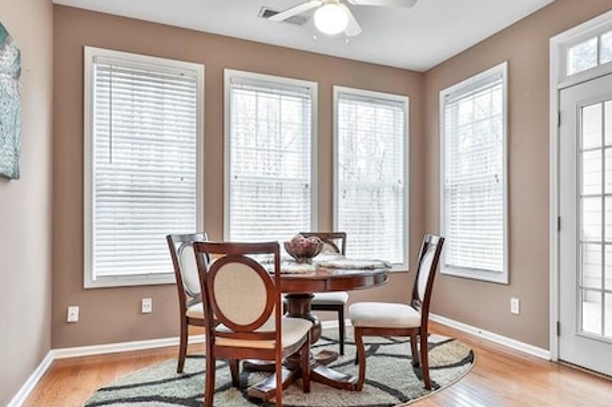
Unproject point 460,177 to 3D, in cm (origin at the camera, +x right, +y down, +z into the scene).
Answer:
(156, -26, 434)

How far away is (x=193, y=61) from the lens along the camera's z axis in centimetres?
402

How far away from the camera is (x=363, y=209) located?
4584 mm

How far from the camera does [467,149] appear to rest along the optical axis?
427cm

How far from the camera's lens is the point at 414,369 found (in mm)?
2983

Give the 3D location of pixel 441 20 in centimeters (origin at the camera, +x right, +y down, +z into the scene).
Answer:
(113, -152, 369)

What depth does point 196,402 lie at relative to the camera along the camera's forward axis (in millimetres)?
2515

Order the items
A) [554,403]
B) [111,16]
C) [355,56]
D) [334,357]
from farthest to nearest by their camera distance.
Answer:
[355,56]
[111,16]
[334,357]
[554,403]

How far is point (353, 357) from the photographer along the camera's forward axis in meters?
3.32

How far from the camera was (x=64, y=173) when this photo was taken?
363cm

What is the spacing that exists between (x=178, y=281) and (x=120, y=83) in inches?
70.1

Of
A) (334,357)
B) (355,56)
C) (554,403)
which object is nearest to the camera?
(554,403)

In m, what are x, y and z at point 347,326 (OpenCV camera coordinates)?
(0.42, 1.21, 4.28)

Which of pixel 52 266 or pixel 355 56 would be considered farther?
pixel 355 56

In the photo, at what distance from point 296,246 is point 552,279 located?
1.99 metres

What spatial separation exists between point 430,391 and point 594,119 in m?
2.17

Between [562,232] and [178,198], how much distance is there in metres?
3.10

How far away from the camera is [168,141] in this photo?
390 cm

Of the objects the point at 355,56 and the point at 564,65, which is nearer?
the point at 564,65

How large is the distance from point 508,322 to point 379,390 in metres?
1.64

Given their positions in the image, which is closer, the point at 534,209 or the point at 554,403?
the point at 554,403

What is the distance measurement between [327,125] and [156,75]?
160 cm

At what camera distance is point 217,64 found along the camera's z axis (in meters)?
4.09
